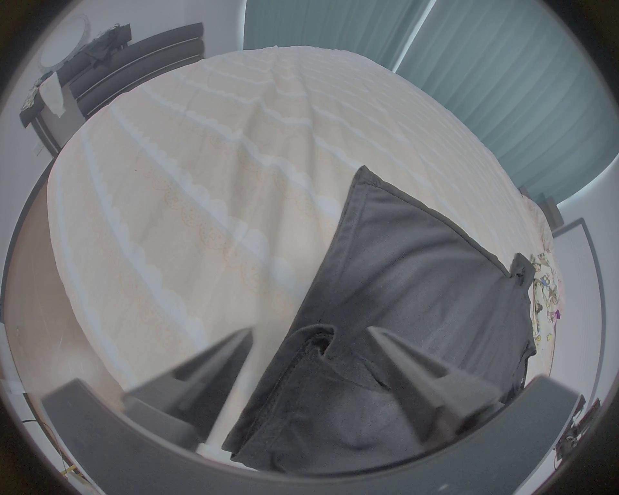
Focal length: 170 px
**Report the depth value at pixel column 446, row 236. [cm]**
Approximately 17.3 centimetres.

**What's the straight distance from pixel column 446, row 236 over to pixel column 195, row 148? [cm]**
About 31.5 centimetres, straight-line.

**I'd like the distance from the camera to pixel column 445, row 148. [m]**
The camera is 0.303 metres from pixel column 445, row 148.

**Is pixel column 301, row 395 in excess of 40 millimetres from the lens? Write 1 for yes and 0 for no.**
1

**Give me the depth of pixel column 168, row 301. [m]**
Roughly 0.098 metres from the viewpoint.

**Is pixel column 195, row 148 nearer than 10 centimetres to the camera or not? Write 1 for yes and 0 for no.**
0

